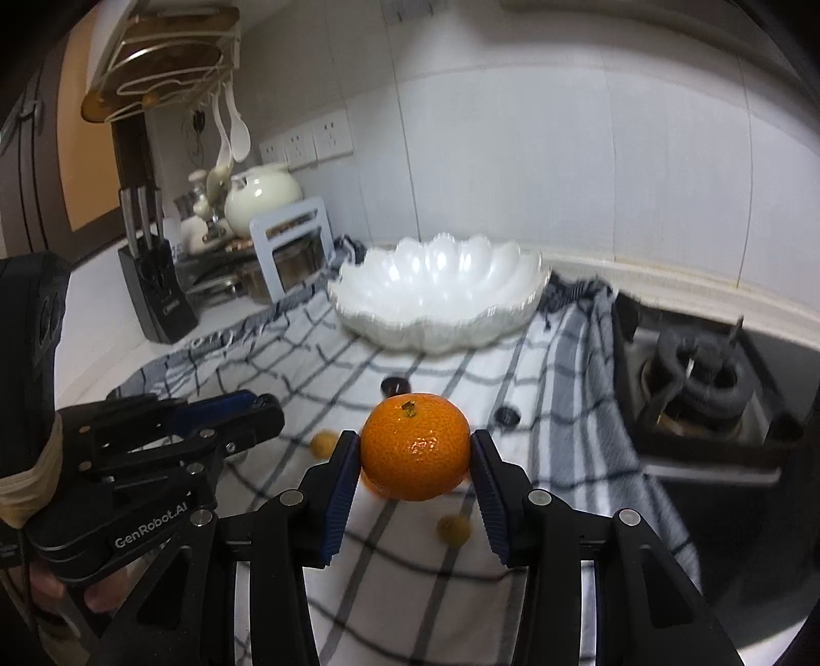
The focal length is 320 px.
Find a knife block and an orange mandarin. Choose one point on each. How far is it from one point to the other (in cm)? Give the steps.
Knife block: at (157, 287), depth ~ 44.5 cm
Orange mandarin: at (415, 446), depth ~ 10.4 cm
Offset across the image ~ 51.7 cm
Depth offset = 44.5 - 10.4 = 34.1 cm
Straight-line distance = sqrt(offset across the image**2 + depth offset**2) = sqrt(51.7**2 + 34.1**2) = 61.9 cm
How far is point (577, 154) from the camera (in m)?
0.345
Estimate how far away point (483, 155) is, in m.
0.411
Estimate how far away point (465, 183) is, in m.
0.450
